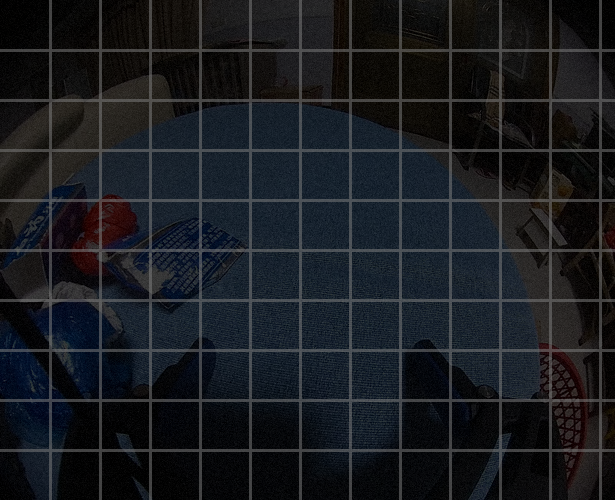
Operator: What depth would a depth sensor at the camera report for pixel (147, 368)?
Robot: 0.104 meters
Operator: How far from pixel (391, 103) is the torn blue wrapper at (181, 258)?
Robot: 2.463 meters
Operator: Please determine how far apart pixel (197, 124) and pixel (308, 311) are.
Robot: 0.444 meters
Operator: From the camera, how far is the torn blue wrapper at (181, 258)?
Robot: 0.127 meters
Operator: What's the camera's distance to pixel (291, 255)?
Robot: 0.152 meters
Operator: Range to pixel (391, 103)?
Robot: 1.775 meters
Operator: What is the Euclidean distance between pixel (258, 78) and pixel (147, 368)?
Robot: 2.177 meters
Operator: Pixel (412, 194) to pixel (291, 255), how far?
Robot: 0.132 meters
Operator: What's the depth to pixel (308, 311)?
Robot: 0.128 meters
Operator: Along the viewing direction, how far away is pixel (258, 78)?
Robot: 1.458 meters
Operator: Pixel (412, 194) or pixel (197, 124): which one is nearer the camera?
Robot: pixel (412, 194)
